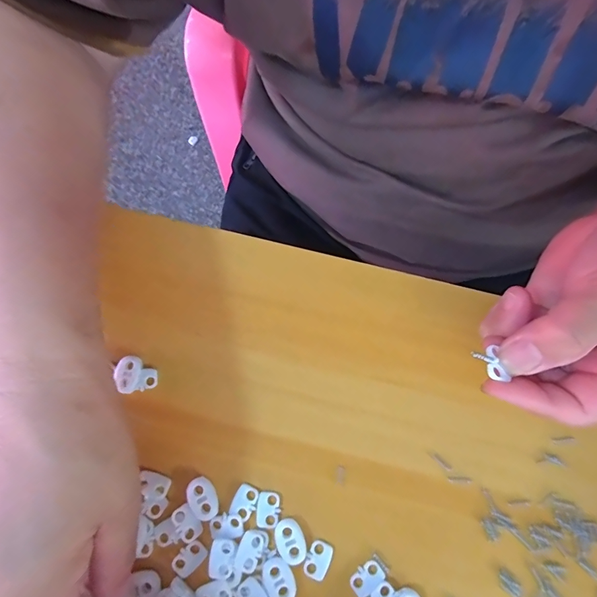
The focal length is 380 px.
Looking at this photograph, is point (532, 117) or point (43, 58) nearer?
point (43, 58)

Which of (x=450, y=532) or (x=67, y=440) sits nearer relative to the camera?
(x=67, y=440)

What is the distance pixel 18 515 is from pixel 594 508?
28.2 cm

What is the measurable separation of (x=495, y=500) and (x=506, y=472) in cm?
1.7

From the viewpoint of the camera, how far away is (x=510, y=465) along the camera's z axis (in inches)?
8.50

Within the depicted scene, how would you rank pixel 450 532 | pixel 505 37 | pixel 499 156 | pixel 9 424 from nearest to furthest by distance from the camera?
1. pixel 9 424
2. pixel 505 37
3. pixel 450 532
4. pixel 499 156

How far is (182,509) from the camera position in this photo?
209mm

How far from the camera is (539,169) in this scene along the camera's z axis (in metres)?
0.23

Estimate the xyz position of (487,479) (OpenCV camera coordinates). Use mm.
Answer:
(107, 103, 213)

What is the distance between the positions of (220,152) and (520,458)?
43.7 cm

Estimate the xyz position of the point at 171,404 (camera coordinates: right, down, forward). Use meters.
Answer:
(-0.076, 0.064, 0.226)

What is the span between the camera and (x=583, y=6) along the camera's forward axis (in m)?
0.17

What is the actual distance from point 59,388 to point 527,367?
0.21 meters

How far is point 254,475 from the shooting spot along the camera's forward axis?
0.713ft

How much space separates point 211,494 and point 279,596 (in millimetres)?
61

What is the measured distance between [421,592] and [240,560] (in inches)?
3.82

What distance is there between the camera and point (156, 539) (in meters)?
0.21

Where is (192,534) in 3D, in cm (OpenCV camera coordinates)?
(-5.8, 13.0, 20.7)

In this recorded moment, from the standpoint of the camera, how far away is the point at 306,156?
0.972 ft

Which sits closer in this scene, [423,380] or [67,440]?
[67,440]

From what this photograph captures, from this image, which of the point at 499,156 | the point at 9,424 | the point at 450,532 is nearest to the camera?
the point at 9,424

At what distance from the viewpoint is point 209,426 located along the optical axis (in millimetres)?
224

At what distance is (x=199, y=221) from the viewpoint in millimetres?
846
